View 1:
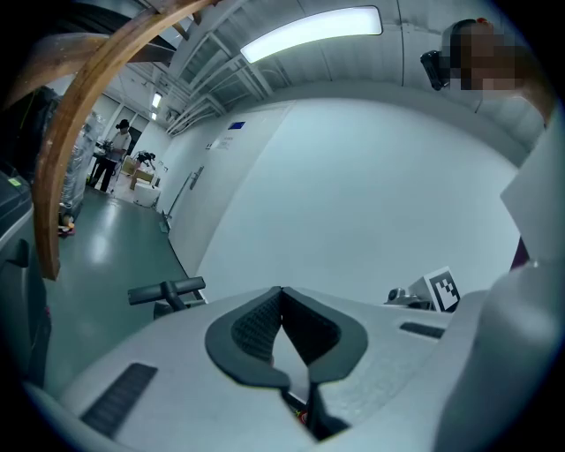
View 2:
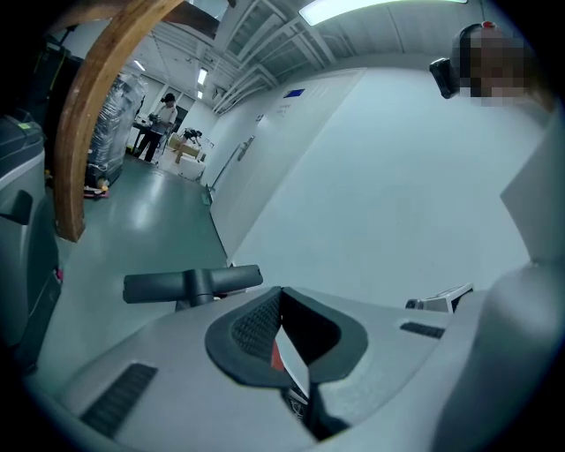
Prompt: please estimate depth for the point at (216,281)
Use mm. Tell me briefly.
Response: 211 millimeters from the camera.

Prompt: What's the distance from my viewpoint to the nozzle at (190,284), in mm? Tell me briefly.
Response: About 178 millimeters.

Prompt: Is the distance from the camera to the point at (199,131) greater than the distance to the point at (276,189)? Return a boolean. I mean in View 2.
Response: true

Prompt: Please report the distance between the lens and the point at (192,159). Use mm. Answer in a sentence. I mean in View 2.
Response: That's 2959 millimeters.

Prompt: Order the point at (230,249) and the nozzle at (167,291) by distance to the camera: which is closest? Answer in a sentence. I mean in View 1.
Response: The nozzle at (167,291) is closest.

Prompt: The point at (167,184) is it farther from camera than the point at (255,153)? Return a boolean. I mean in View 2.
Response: true

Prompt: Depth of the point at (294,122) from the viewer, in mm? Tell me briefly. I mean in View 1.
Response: About 1011 millimeters.

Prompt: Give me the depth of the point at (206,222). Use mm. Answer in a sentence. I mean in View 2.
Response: That's 1487 millimeters.

